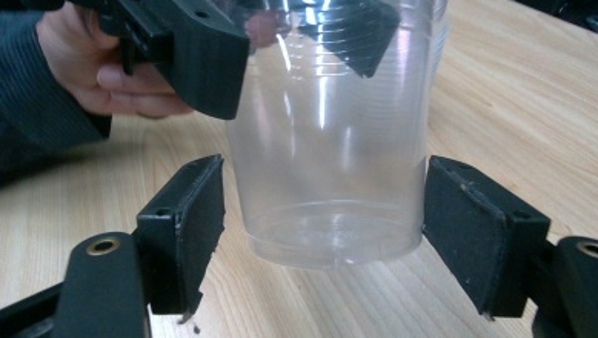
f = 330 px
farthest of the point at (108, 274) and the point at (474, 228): the point at (474, 228)
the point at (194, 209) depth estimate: 0.08 m
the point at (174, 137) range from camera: 0.29 m
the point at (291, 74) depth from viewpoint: 0.11 m
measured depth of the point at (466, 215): 0.09 m
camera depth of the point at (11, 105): 0.21 m
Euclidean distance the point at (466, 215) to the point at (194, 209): 0.07 m
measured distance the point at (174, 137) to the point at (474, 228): 0.26 m
